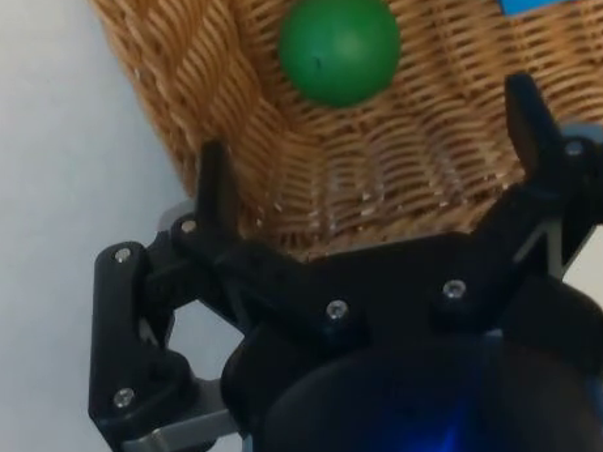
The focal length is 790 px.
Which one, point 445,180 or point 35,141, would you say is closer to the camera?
point 445,180

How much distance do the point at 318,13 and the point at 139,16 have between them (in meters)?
0.06

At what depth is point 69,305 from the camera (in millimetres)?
419

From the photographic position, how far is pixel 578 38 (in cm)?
31.1

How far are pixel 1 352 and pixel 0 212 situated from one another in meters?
0.10

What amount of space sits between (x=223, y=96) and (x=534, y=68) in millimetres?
122

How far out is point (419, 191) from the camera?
1.005ft

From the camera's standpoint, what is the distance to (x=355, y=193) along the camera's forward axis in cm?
31.8

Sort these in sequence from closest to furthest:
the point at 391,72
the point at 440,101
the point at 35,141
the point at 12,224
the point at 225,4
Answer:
the point at 391,72 < the point at 225,4 < the point at 440,101 < the point at 35,141 < the point at 12,224

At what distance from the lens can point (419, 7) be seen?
0.30m

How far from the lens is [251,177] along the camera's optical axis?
0.31 meters

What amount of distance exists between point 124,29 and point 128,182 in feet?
0.40

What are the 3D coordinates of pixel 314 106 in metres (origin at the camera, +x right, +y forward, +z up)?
(0.005, 0.328, 0.049)

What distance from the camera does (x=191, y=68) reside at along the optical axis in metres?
0.28

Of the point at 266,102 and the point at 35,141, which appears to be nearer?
the point at 266,102

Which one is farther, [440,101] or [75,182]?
[75,182]

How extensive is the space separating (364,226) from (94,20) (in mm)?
140

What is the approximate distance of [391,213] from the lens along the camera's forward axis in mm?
305

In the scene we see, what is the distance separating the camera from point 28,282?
0.41 meters

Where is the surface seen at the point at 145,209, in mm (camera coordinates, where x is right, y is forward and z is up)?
(-75, 380, 8)

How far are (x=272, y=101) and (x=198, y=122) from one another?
0.05 m

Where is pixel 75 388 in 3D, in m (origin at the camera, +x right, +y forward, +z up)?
(-0.131, 0.456, -0.094)

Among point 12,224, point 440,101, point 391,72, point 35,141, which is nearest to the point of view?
point 391,72
